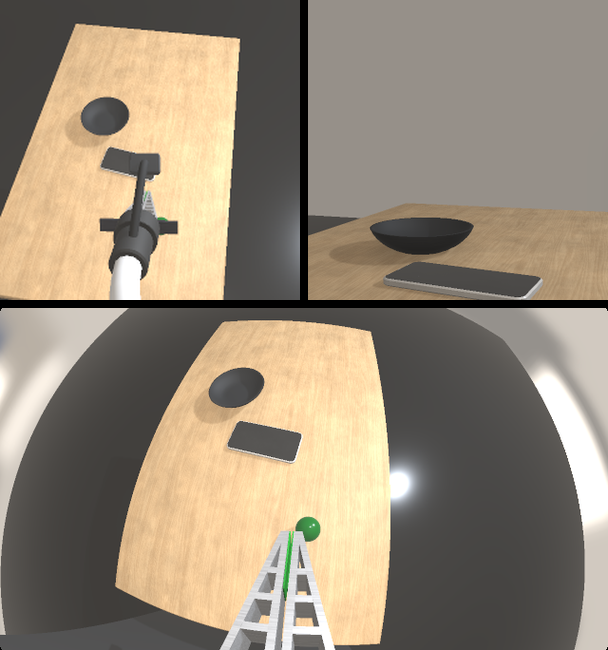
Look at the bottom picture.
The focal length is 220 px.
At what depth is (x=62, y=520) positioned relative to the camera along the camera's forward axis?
3.464ft

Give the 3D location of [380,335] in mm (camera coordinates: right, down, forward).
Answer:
(872, -1640, 1979)

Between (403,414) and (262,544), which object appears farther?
(403,414)

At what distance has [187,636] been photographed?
40.7 cm

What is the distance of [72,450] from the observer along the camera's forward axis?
4.320 ft

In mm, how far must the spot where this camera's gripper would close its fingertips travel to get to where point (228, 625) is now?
347

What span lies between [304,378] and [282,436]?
0.208 metres

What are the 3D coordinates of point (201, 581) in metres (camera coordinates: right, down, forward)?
(-0.201, 0.201, 0.356)

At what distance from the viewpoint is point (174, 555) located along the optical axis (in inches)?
14.59

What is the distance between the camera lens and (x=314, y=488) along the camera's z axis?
0.436 m

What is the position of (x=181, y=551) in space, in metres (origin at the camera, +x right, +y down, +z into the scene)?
(-0.249, 0.148, 0.375)

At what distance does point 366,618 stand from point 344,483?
0.279 m

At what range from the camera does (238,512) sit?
41.2 centimetres

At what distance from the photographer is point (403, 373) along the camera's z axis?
1728 mm

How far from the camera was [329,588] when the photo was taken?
0.365 m

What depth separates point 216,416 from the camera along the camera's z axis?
495 millimetres

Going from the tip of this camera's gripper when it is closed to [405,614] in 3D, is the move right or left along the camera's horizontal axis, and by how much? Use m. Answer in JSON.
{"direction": "right", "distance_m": 0.613}

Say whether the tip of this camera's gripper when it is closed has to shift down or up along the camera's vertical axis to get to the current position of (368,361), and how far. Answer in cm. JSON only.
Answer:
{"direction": "up", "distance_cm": 41.4}

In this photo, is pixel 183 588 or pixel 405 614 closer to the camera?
pixel 183 588

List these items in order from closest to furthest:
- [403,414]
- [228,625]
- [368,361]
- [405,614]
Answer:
[228,625]
[368,361]
[405,614]
[403,414]

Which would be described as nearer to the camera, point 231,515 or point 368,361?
point 231,515

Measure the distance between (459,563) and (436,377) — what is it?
179.2cm

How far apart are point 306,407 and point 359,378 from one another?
0.658 ft

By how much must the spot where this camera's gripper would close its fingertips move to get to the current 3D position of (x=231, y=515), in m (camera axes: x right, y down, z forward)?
(-0.137, 0.037, 0.286)

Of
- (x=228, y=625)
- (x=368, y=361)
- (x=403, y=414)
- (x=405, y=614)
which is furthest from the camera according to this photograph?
(x=403, y=414)

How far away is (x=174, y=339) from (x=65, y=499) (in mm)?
2125

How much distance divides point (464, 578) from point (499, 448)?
1.333 metres
